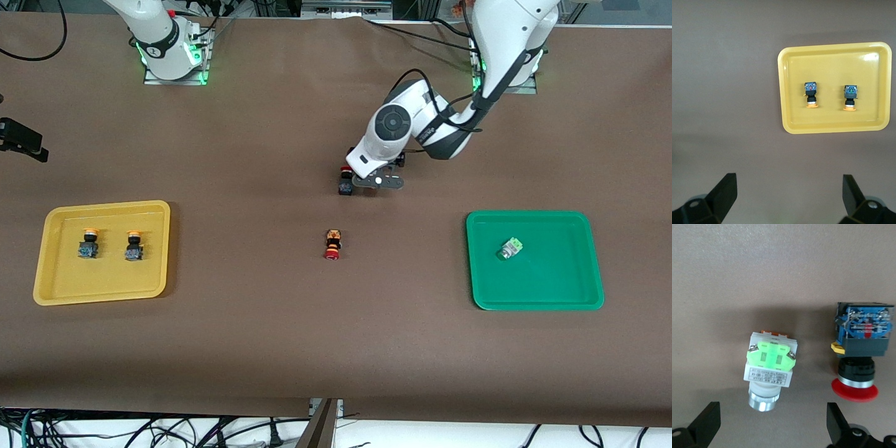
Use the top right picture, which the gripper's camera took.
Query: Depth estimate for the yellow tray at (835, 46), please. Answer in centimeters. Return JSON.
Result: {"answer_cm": 52.8}
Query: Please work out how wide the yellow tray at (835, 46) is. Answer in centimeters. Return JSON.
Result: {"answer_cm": 33.8}
